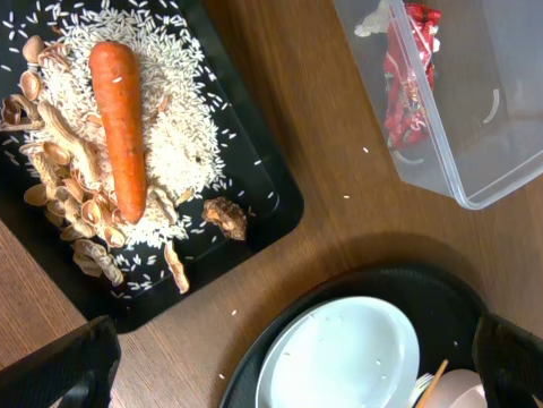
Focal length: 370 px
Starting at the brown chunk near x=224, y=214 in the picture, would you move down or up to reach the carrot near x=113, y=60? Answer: up
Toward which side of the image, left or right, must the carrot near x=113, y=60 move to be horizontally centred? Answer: right
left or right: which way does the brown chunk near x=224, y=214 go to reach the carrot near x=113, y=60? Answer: left
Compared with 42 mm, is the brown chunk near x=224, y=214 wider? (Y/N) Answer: N
